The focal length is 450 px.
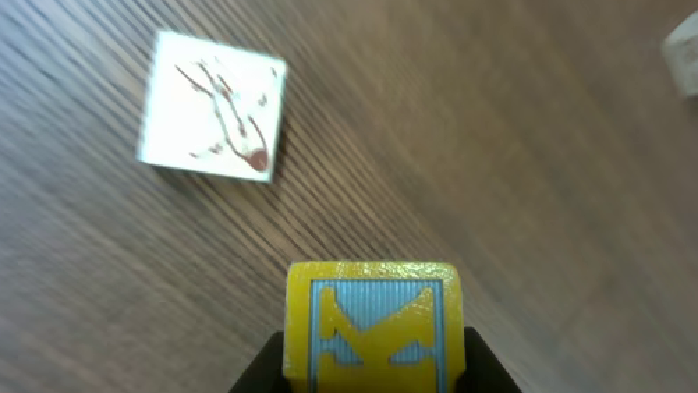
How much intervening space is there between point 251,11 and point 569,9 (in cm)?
13.0

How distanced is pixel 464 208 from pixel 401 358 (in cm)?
10.0

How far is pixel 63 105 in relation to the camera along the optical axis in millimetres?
124

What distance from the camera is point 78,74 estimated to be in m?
0.125

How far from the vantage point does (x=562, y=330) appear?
18.8 cm

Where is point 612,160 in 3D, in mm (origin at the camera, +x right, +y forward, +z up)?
(117, 193, 16)

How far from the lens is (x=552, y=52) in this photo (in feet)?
0.589

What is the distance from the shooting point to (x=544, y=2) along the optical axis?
0.581 feet

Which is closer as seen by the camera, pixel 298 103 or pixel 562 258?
pixel 298 103

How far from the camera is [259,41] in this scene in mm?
141

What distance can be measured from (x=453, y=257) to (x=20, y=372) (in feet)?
0.445

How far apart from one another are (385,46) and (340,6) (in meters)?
0.020

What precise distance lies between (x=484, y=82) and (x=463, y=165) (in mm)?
33

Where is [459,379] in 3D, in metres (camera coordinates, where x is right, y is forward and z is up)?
(0.019, 0.078, -0.032)

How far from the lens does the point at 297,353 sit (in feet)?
0.258

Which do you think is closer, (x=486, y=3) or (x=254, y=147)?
(x=254, y=147)

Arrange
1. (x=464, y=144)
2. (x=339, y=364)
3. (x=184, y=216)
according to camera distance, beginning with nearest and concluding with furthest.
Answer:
(x=339, y=364) < (x=184, y=216) < (x=464, y=144)

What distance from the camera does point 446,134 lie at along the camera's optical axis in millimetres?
164

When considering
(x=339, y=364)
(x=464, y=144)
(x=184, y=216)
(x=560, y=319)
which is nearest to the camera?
(x=339, y=364)

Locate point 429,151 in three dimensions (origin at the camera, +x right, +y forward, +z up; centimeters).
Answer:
(3.0, 16.2, 1.6)

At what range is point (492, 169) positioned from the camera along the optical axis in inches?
6.77

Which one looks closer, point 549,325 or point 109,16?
point 109,16
